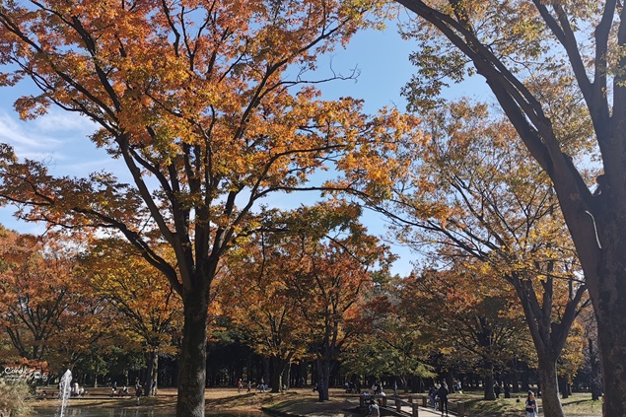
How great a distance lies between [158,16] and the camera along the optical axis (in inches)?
504

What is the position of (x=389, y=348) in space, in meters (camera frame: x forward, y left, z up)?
(32.99, -5.24, -9.51)

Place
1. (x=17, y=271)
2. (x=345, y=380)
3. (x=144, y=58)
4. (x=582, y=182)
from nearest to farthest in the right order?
(x=582, y=182) < (x=144, y=58) < (x=17, y=271) < (x=345, y=380)

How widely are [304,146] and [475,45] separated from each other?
5.12 metres

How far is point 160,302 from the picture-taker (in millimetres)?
25623

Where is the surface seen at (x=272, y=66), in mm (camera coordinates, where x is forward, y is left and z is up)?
(12596, 1003, 3569)

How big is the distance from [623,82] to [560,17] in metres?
1.59

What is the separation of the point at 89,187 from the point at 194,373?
4981 millimetres

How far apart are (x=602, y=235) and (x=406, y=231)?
9.12 metres

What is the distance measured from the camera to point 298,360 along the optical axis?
43.9 m

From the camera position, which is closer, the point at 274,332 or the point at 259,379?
the point at 274,332

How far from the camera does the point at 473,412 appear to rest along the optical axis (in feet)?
88.4

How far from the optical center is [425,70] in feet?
33.2

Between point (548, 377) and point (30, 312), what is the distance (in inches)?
1287

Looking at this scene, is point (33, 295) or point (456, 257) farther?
point (33, 295)

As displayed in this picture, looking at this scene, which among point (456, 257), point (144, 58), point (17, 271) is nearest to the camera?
point (144, 58)

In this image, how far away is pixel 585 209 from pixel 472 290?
42.6 feet

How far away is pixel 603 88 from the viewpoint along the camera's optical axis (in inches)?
330

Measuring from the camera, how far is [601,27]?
28.0 feet

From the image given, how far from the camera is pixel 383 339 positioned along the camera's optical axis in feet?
111

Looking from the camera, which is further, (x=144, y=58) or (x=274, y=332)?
(x=274, y=332)

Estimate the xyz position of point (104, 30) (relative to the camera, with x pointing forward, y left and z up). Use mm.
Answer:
(11038, 4501, 3850)

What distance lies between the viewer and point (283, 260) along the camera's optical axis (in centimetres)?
1618
